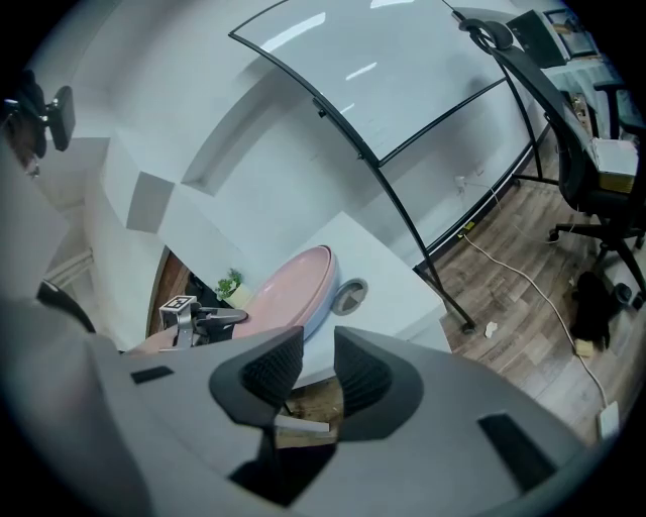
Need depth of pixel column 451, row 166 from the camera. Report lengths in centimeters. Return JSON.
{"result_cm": 70.0}

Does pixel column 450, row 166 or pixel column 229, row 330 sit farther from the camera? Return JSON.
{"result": "pixel column 450, row 166"}

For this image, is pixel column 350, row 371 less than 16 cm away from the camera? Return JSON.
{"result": true}

